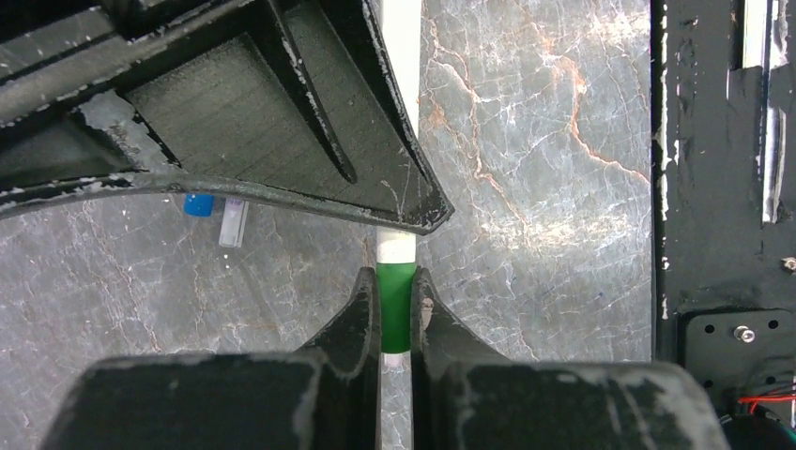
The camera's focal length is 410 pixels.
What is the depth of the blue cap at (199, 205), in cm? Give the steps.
Physical span: about 1.8 cm
Edges: (183, 204), (213, 206)
Span in the image = sqrt((213 - 183)^2 + (206 - 204)^2) = 30 px
Distance from the camera = focal length * physical span / span in the image = 410 * 1.8 / 30 = 24.6 cm
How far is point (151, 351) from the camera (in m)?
0.299
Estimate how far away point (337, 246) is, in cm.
27.9
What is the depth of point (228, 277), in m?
0.286
